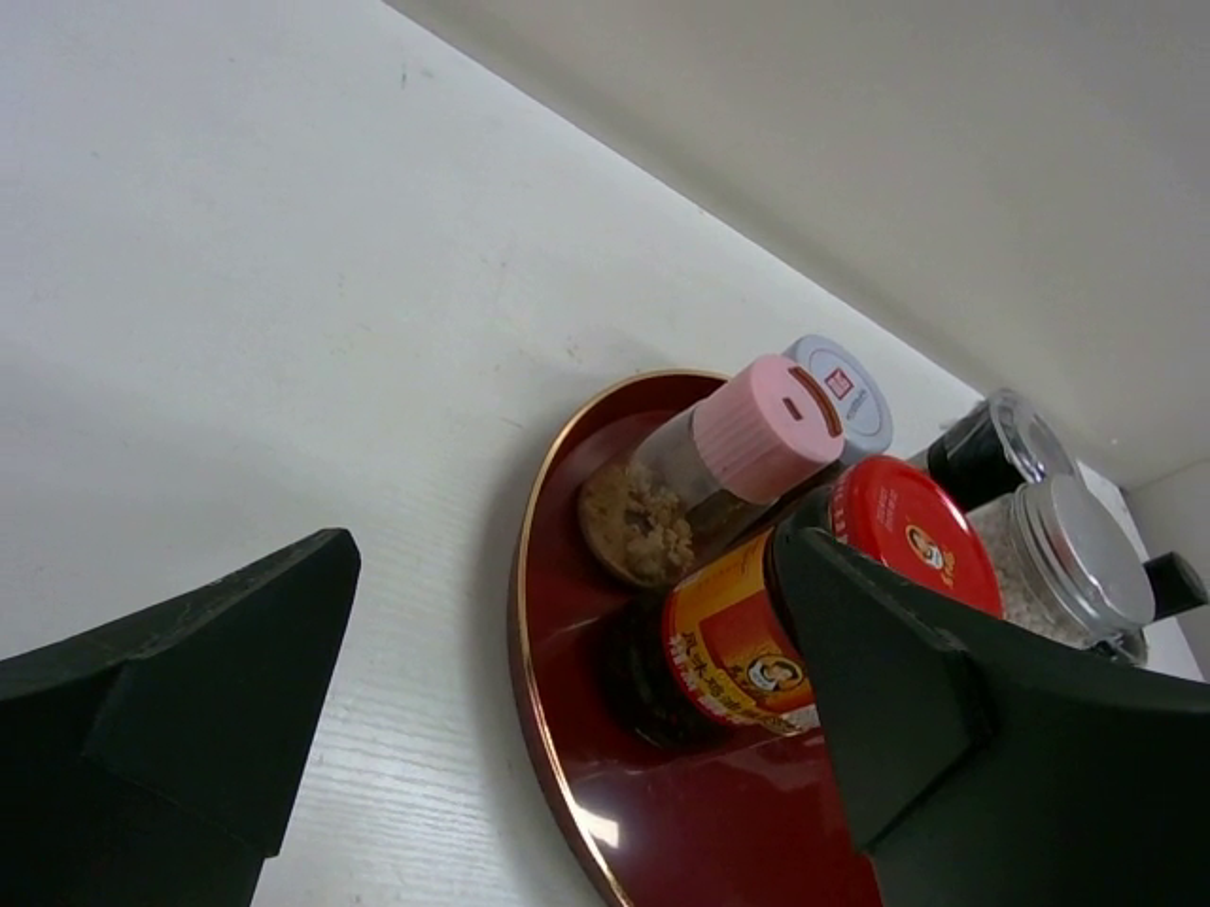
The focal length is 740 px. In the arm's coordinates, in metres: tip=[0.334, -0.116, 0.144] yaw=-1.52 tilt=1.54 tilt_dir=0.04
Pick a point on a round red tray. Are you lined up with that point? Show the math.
Round red tray: pixel (738, 826)
Where the gripper would land if it went straight down: (347, 723)
Gap right in the picture ≈ 0.163 m
Gap up in the picture ≈ -0.013 m
Picture right, in the arm's axes = (cos(yaw), sin(yaw)) = (cos(-1.52), sin(-1.52)) = (0.051, -0.999)
Picture up, in the arm's axes = (-sin(yaw), cos(yaw)) = (0.999, 0.051)
Move = gap right × picture right + gap up × picture up = 0.163 × (0.051, -0.999) + (-0.013) × (0.999, 0.051) = (-0.005, -0.164) m
New position = tip + move = (0.334, -0.116) + (-0.005, -0.164) = (0.329, -0.280) m
Length of the move = √((-0.005)² + (-0.164)²) = 0.164 m
Lined up (within 0.02 m)? 0.164 ≥ 0.02, so no
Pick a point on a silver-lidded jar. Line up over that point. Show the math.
Silver-lidded jar: pixel (1069, 571)
Where the gripper would land if it went straight down: (347, 723)
Gap right in the picture ≈ 0.175 m
Gap up in the picture ≈ 0.038 m
Picture right, in the arm's axes = (cos(yaw), sin(yaw)) = (cos(-1.52), sin(-1.52)) = (0.051, -0.999)
Picture up, in the arm's axes = (-sin(yaw), cos(yaw)) = (0.999, 0.051)
Move = gap right × picture right + gap up × picture up = 0.175 × (0.051, -0.999) + 0.038 × (0.999, 0.051) = (0.047, -0.173) m
New position = tip + move = (0.334, -0.116) + (0.047, -0.173) = (0.381, -0.289) m
Length of the move = √(0.047² + (-0.173)²) = 0.179 m
Already lined up (within 0.02 m)? 0.179 ≥ 0.02, so no
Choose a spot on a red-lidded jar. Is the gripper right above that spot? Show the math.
Red-lidded jar: pixel (704, 662)
Where the gripper would land if it went straight down: (347, 723)
Gap right in the picture ≈ 0.095 m
Gap up in the picture ≈ 0.020 m
Picture right, in the arm's axes = (cos(yaw), sin(yaw)) = (cos(-1.52), sin(-1.52)) = (0.051, -0.999)
Picture up, in the arm's axes = (-sin(yaw), cos(yaw)) = (0.999, 0.051)
Move = gap right × picture right + gap up × picture up = 0.095 × (0.051, -0.999) + 0.020 × (0.999, 0.051) = (0.025, -0.094) m
New position = tip + move = (0.334, -0.116) + (0.025, -0.094) = (0.359, -0.210) m
Length of the move = √(0.025² + (-0.094)²) = 0.097 m
Lined up (within 0.02 m)? 0.097 ≥ 0.02, so no
